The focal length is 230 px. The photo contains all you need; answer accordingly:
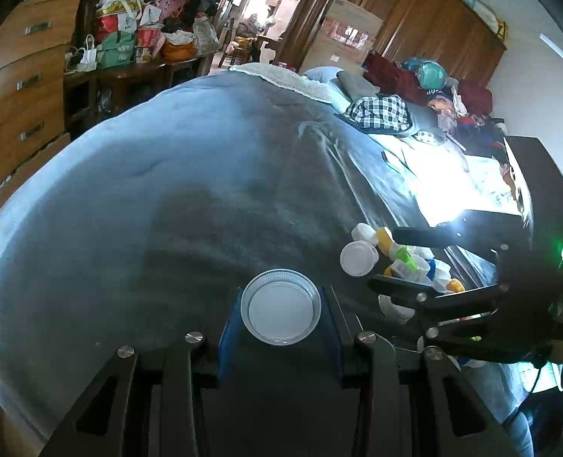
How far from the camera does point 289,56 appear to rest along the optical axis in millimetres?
1544

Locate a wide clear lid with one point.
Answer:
(280,306)

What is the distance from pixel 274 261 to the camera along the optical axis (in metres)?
0.186

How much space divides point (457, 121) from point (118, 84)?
2.215 meters

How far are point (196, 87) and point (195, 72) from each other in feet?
4.876

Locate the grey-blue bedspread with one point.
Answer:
(164, 205)

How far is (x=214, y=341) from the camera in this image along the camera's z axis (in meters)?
0.075

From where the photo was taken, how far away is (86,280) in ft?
0.361

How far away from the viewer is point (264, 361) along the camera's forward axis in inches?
4.97

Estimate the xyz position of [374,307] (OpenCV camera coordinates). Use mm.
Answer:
(83, 70, 187)

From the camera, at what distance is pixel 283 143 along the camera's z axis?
36.4 centimetres

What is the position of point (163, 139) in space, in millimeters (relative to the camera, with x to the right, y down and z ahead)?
(-146, -112, 248)

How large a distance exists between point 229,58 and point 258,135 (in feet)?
13.226

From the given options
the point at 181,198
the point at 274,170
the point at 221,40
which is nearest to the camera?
the point at 181,198

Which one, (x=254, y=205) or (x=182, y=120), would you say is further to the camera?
(x=182, y=120)

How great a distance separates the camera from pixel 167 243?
0.513 ft

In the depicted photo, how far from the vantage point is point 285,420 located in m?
0.103

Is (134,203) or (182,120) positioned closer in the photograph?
(134,203)

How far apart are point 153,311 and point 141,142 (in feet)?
0.682
